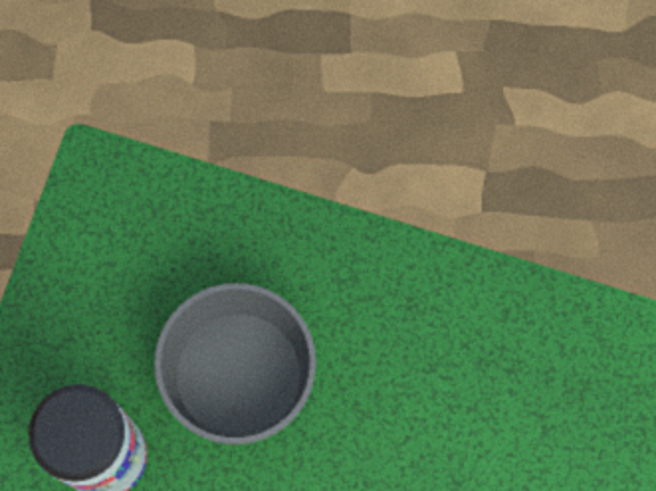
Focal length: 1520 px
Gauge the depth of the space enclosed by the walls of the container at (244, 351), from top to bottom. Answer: 52 millimetres
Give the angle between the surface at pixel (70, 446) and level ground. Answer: 0 deg
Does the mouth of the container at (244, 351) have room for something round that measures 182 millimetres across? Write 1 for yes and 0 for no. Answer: 0
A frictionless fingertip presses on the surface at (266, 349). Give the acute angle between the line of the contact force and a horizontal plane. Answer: 90 deg
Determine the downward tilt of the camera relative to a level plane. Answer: 77 deg
